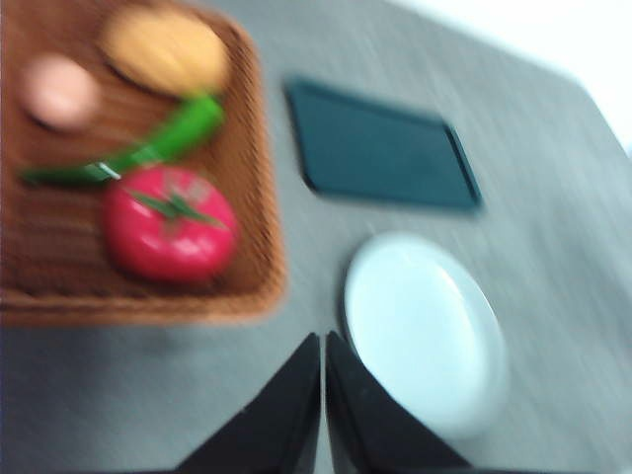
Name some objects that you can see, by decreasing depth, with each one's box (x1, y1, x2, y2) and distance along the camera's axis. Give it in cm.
- white plate: [345, 233, 508, 438], 43.6 cm
- green chili pepper: [21, 95, 224, 185], 36.2 cm
- yellow potato: [100, 5, 230, 97], 34.8 cm
- brown egg: [22, 54, 101, 130], 30.7 cm
- brown wooden tray: [0, 0, 285, 325], 28.9 cm
- red tomato: [104, 166, 237, 282], 26.9 cm

